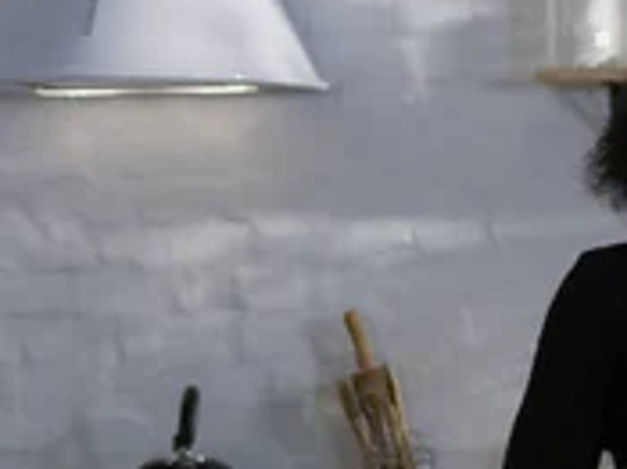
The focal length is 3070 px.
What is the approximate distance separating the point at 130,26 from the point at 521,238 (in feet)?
2.58

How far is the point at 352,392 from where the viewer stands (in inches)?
210

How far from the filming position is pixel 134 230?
5.51 meters

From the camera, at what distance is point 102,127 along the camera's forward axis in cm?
553

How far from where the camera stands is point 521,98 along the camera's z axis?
5.35 m

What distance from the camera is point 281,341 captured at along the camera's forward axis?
5439mm

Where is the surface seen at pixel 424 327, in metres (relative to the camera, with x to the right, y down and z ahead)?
(0.19, 0.16, 5.37)

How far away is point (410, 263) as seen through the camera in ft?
17.7

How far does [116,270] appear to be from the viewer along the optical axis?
18.1 ft

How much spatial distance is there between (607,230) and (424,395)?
43 cm

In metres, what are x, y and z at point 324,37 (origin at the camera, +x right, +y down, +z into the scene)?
(0.02, -0.35, 5.43)

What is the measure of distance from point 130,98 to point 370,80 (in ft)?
1.46

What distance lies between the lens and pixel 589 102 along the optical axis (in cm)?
533

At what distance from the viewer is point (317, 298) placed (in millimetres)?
5425

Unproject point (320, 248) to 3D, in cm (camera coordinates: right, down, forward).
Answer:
(1, 3, 542)

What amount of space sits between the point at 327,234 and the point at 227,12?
477mm

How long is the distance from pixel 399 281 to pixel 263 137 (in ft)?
1.16
